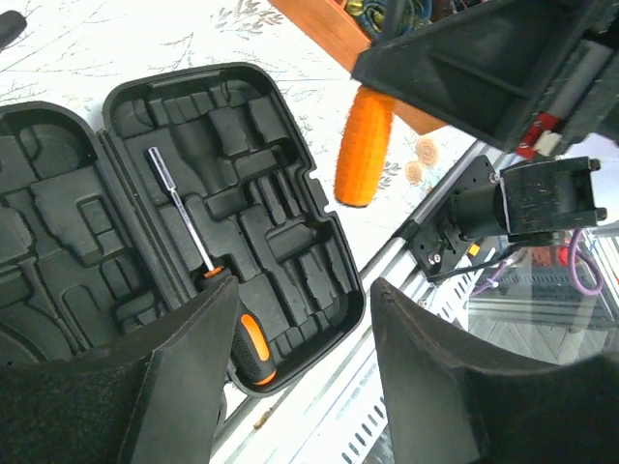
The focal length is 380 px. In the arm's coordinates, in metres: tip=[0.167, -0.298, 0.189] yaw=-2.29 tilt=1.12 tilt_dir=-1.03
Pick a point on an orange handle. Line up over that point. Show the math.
Orange handle: at (364, 147)
Spot straight below the gripper: (189, 288)
Offset right in the image ≈ 0.045 m
Offset up in the image ≈ 0.071 m
Image right, in the arm's axes = (cos(yaw), sin(yaw)) = (cos(-2.29), sin(-2.29)) = (-0.659, -0.752)
Image up, in the arm's axes = (-sin(yaw), cos(yaw)) = (0.752, -0.659)
Move = offset right × image right + offset up × image up = 0.045 × (-0.659, -0.752) + 0.071 × (0.752, -0.659) = (0.024, -0.081) m
Goal = tip + move = (0.167, -0.298) + (0.024, -0.081) = (0.191, -0.379) m
Distance to move = √(0.024² + (-0.081)²) = 0.084 m
Lined up before moving (within 0.02 m)? 0.084 ≥ 0.02, so no
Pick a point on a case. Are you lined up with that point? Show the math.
Case: at (100, 258)
Spot straight below the gripper: (189, 288)
Offset right in the image ≈ -0.064 m
Offset up in the image ≈ 0.020 m
Image right, in the arm's axes = (cos(yaw), sin(yaw)) = (cos(-2.29), sin(-2.29)) = (-0.659, -0.752)
Image up, in the arm's axes = (-sin(yaw), cos(yaw)) = (0.752, -0.659)
Move = offset right × image right + offset up × image up = -0.064 × (-0.659, -0.752) + 0.020 × (0.752, -0.659) = (0.057, 0.035) m
Goal = tip + move = (0.167, -0.298) + (0.057, 0.035) = (0.224, -0.263) m
Distance to move = √(0.057² + 0.035²) = 0.067 m
Lined up (within 0.02 m)? 0.067 ≥ 0.02, so no
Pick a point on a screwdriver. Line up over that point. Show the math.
Screwdriver: at (252, 357)
Spot straight below the gripper: (189, 288)
Offset right in the image ≈ 0.043 m
Offset up in the image ≈ -0.051 m
Image right, in the arm's axes = (cos(yaw), sin(yaw)) = (cos(-2.29), sin(-2.29)) = (-0.659, -0.752)
Image up, in the arm's axes = (-sin(yaw), cos(yaw)) = (0.752, -0.659)
Move = offset right × image right + offset up × image up = 0.043 × (-0.659, -0.752) + (-0.051) × (0.752, -0.659) = (-0.067, 0.001) m
Goal = tip + move = (0.167, -0.298) + (-0.067, 0.001) = (0.100, -0.297) m
Distance to move = √((-0.067)² + 0.001²) = 0.067 m
Lined up before moving (within 0.02 m)? 0.067 ≥ 0.02, so no
